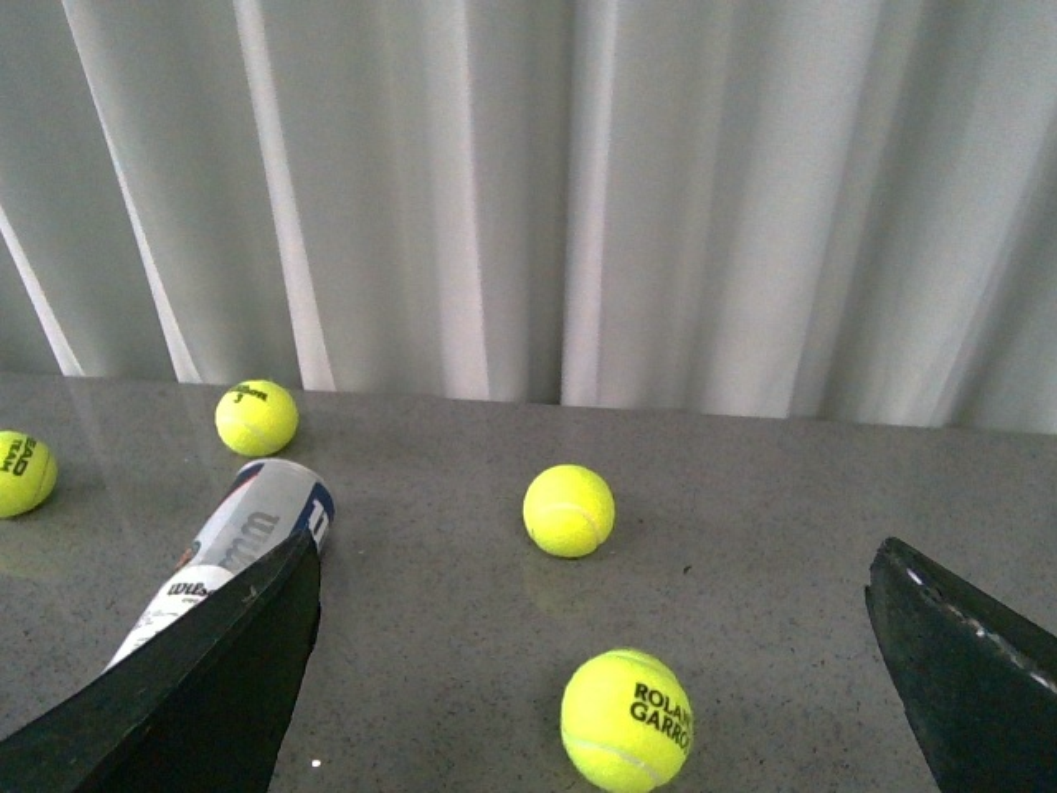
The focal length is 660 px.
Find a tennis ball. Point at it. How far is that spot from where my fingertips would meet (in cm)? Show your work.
Where the fingertips would meet: at (580, 552), depth ≈ 10.0 cm
Tennis ball: at (625, 706), depth ≈ 31.1 cm
Forward = object depth - fingertip depth = 31.1 - 10.0 = 21.1 cm
Right of the fingertips ≈ 3.8 cm
Down from the fingertips ≈ 12.1 cm
Straight-line distance = √(forward² + right² + down²) = √(21.1² + 3.8² + 12.1²) = 24.6 cm
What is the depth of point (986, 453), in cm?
62.1
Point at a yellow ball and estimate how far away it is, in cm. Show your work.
Position in the image: (570, 511)
Opposite edges: (569, 465), (569, 557)
Span in pixels = 557 - 465 = 92 px
Physical span ≈ 6.7 cm
Depth = focal length × physical span / span in pixels = 660 × 6.7 / 92 = 48.1 cm
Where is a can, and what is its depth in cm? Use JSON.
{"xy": [276, 499], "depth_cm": 44.4}
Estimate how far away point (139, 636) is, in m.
0.34
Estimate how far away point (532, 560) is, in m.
0.49
